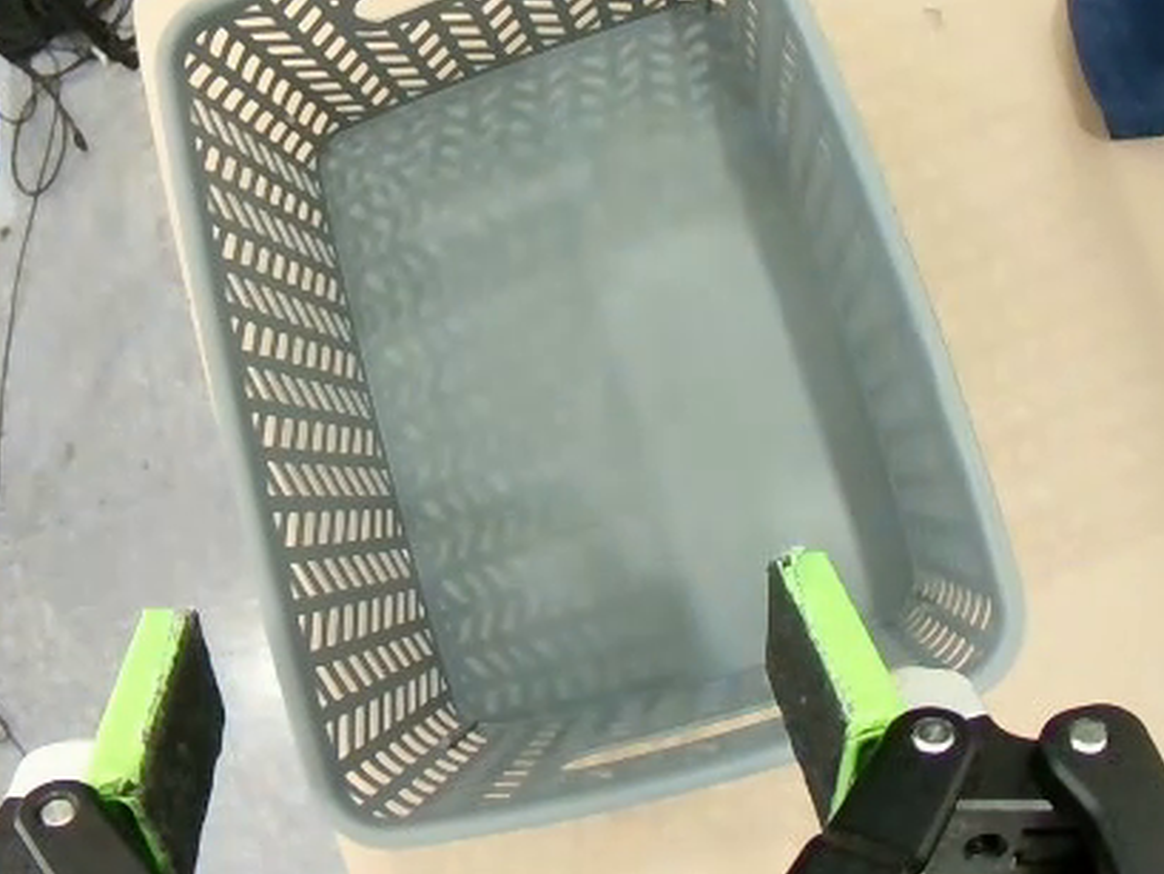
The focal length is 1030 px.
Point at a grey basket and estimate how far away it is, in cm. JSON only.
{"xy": [570, 331], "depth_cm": 43.2}
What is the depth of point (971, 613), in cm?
28.9
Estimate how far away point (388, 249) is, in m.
0.46
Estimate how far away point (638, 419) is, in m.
0.42
